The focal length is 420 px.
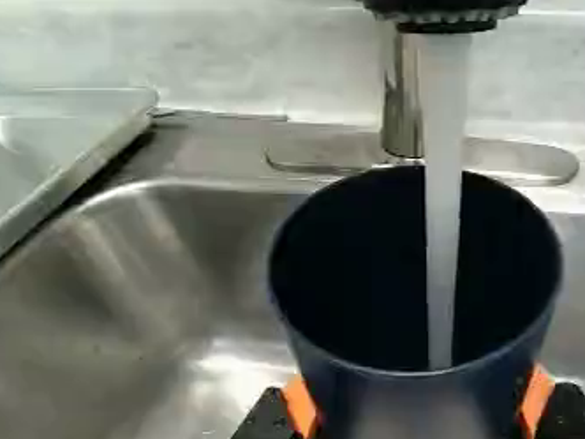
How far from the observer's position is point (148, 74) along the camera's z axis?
1.635 feet

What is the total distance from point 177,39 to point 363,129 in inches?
7.67

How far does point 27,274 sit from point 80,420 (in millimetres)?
129

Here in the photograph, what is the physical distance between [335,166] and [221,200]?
101 millimetres

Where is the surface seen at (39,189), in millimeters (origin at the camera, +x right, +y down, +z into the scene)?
(-169, -16, 358)

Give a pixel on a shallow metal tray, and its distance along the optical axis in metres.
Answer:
[4, 177], 0.448 metres

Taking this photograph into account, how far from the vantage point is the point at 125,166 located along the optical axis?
1.394ft

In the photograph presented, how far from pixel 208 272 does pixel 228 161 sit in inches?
4.25

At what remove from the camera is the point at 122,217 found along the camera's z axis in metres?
0.404

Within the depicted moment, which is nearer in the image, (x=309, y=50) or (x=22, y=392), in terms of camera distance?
(x=22, y=392)

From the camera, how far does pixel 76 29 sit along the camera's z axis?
0.503 meters

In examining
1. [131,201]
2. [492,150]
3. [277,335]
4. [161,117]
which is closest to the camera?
[492,150]

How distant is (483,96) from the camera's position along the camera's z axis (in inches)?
14.64

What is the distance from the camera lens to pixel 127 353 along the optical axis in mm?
430

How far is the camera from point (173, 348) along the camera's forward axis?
46.1 cm

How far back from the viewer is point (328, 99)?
17.16 inches

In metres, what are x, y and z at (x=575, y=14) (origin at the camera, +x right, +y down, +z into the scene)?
(0.222, -0.166, 0.317)

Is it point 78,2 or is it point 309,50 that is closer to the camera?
point 309,50
